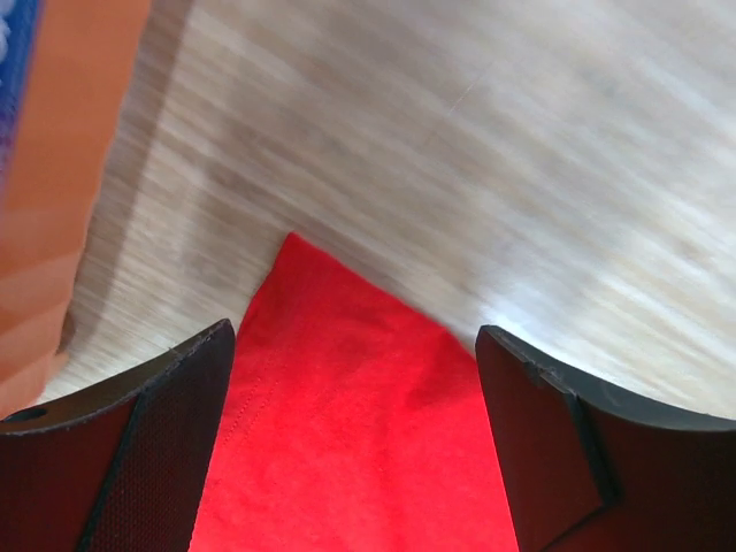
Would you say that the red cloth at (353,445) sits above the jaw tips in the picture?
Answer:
no
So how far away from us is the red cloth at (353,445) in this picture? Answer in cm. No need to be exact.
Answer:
18 centimeters
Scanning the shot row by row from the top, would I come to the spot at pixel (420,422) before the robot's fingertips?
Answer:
no
